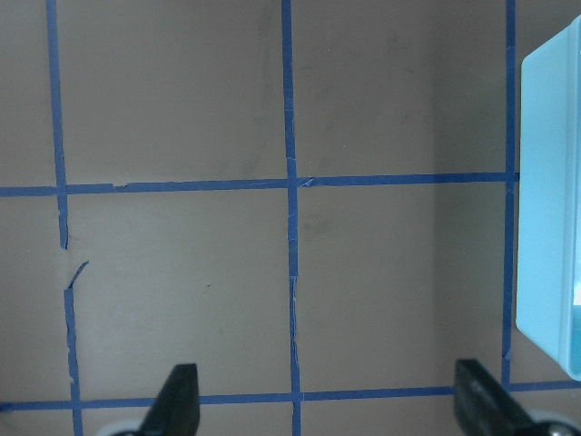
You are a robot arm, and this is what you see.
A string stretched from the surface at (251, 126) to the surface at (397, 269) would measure 8.7 inches.
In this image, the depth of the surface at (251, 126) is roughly 17.7 inches.
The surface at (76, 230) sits 17.9 inches from the camera.
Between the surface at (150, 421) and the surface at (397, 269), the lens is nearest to the surface at (150, 421).
